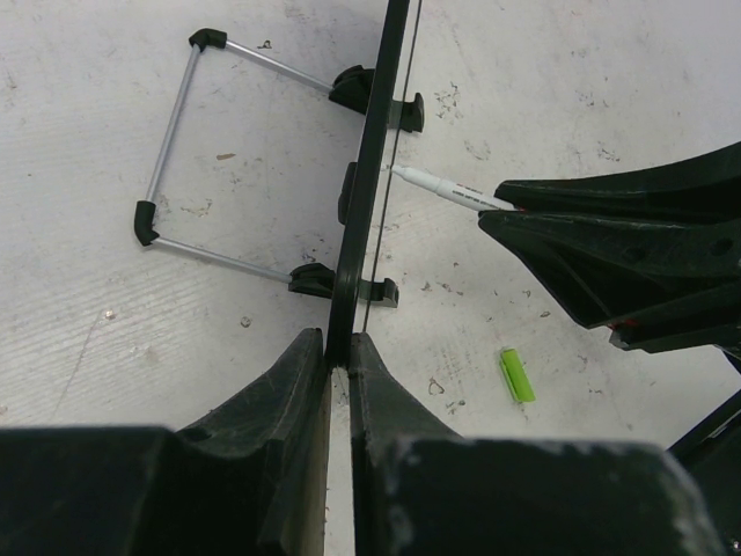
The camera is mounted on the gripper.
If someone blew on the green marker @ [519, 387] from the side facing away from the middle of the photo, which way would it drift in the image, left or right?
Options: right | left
left
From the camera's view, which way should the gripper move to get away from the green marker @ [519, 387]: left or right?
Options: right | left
left
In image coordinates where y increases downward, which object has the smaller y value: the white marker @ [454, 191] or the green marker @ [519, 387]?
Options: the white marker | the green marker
the white marker
